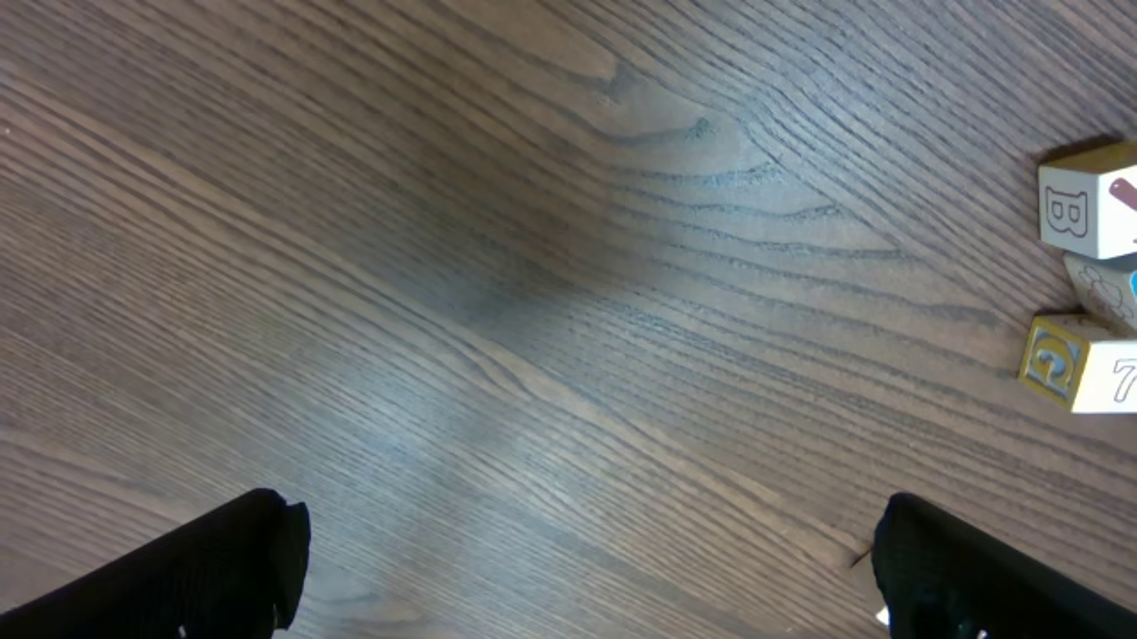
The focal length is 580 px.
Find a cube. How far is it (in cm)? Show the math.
Location: (1088, 183)
Endpoints: (1088, 153), (1088, 254)
Span in the image = 254 - 153 = 101 px
Real span ≈ 3.6 cm
Distance = focal length * real span / span in the image = 580 * 3.6 / 101 = 20.7 cm
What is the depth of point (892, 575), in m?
0.09
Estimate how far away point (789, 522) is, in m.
0.28
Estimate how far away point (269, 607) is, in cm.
9.3
